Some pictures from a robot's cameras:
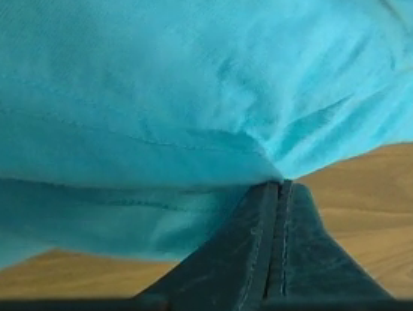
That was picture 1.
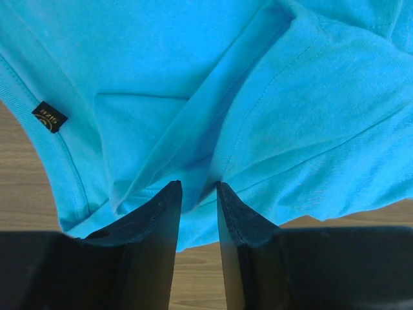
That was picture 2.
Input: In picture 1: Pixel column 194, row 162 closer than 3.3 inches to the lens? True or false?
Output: False.
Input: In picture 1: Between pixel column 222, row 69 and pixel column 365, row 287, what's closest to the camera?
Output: The closer one is pixel column 365, row 287.
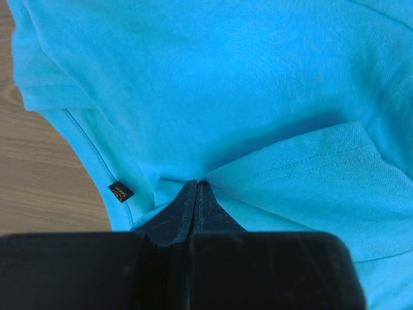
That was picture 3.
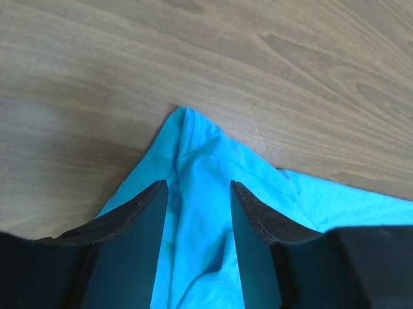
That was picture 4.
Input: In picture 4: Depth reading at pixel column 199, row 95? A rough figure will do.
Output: Estimated at 7 inches.
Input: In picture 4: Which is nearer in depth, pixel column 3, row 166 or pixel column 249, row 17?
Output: Pixel column 3, row 166 is nearer the lens.
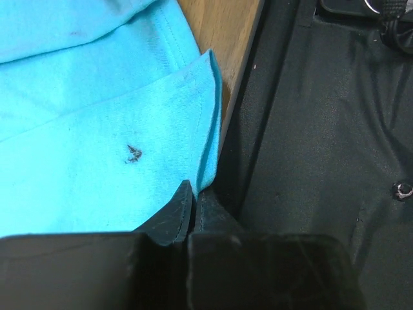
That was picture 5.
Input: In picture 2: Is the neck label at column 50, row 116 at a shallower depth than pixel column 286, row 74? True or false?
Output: False.
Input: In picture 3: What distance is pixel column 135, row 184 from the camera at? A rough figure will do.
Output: 7 inches.
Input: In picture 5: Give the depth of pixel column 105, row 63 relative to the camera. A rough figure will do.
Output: About 7 inches.
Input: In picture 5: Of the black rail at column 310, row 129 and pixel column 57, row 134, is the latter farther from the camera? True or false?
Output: True.
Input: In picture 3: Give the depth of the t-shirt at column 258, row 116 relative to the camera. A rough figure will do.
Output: I'd estimate 5 inches.
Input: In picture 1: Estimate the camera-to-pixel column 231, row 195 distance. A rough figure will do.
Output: Depth: 6 inches.
